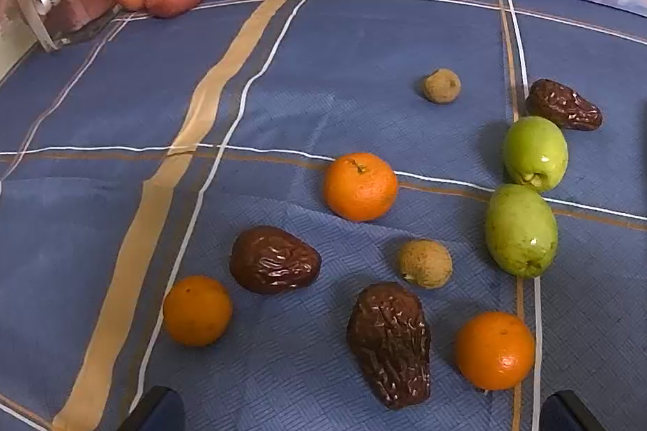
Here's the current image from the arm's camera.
How far are the brown date at pixel x=268, y=262 and the green fruit at pixel x=519, y=228 from each other in m?
=> Between the brown date at pixel x=268, y=262 and the green fruit at pixel x=519, y=228, the distance is 0.121 metres.
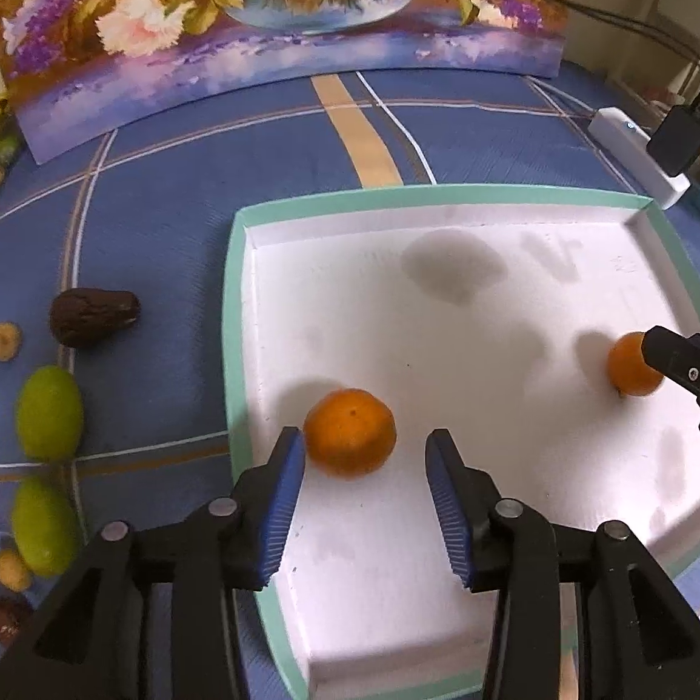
How far are the round orange tangerine at pixel x=350, y=430 and the green fruit at pixel x=50, y=403 from each other in m?
=> Between the round orange tangerine at pixel x=350, y=430 and the green fruit at pixel x=50, y=403, the distance is 0.141 metres.
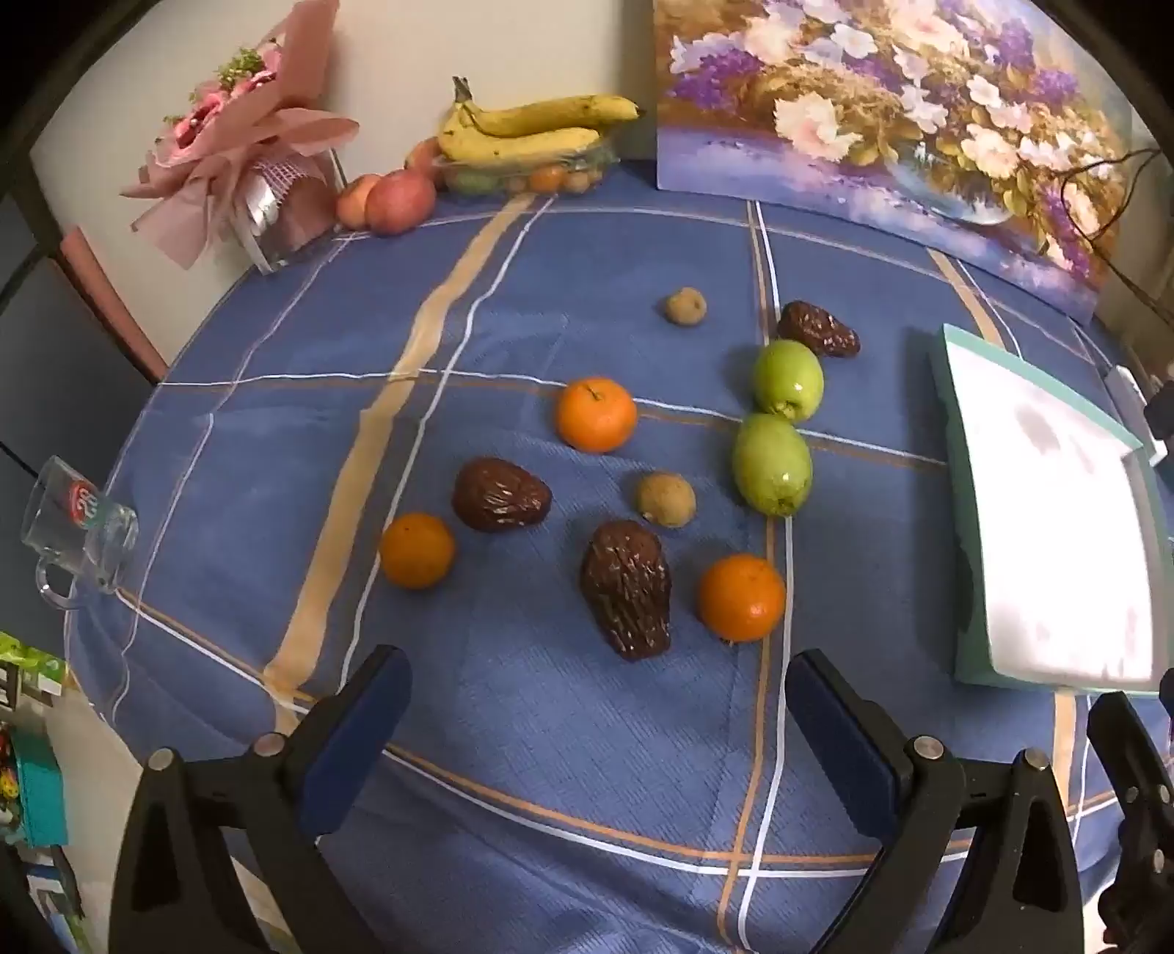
How far are the small tan fruit at pixel x=666, y=501 and the green fruit at pixel x=772, y=459 from each other in m?
=> Between the small tan fruit at pixel x=666, y=501 and the green fruit at pixel x=772, y=459, the distance is 0.050 metres.
